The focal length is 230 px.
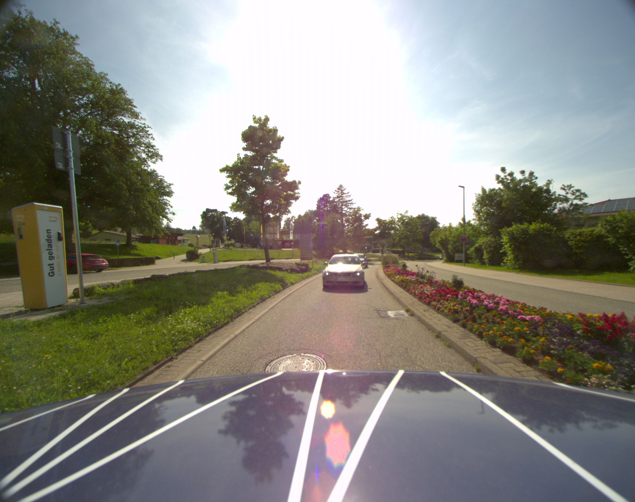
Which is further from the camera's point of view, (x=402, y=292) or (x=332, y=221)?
(x=332, y=221)

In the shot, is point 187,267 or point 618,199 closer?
point 187,267

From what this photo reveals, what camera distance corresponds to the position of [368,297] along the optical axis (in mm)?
8475

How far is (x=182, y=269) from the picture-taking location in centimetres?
2171

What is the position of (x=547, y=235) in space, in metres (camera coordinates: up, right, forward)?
(0.91, 13.78, 13.74)

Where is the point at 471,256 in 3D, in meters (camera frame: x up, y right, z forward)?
(-0.76, 18.92, 28.45)

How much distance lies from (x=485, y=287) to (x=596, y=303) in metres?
3.34

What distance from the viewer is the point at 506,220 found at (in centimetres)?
1888

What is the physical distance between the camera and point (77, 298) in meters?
4.50

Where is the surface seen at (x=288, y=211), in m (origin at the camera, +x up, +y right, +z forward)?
(2.79, -2.00, 16.57)

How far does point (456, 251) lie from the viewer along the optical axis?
99.8ft

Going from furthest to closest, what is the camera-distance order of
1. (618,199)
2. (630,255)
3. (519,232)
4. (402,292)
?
(618,199), (519,232), (630,255), (402,292)

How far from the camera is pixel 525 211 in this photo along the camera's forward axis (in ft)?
62.5

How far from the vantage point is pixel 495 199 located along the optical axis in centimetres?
2115

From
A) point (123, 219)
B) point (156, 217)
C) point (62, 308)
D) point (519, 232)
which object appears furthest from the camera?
point (123, 219)

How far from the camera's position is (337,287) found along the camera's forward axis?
10774 mm

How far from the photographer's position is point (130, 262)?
81.8 ft

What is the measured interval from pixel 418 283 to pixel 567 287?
263 inches

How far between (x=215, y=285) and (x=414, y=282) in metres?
7.32

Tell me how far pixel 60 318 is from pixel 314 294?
261 inches

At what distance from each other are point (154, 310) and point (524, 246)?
61.0 feet

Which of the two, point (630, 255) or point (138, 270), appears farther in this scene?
point (138, 270)

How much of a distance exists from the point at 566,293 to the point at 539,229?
7.78 m
